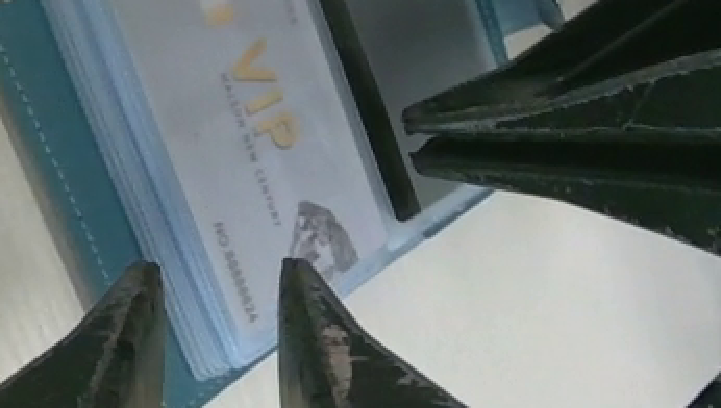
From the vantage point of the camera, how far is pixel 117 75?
0.187 meters

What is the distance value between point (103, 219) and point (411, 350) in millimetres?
107

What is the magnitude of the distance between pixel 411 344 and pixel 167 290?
0.290 feet

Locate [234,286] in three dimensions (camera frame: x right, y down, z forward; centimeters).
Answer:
(-3.0, 1.9, 20.7)

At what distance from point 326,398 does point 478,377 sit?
199 millimetres

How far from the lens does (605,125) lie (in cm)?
19.6

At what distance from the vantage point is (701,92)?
0.180 meters

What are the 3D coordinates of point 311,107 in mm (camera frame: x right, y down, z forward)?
(-13, -24, 225)

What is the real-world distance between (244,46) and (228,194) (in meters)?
0.035

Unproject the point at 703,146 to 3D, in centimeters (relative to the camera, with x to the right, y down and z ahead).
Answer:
(7.0, -1.2, 20.0)

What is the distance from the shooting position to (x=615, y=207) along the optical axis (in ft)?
0.670

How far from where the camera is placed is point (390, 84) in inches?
9.79

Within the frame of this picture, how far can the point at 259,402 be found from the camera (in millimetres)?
224

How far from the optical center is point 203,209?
201mm

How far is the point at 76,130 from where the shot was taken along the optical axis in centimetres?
18.6

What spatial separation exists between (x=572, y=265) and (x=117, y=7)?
19.0cm

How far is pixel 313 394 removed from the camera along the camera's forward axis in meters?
0.092
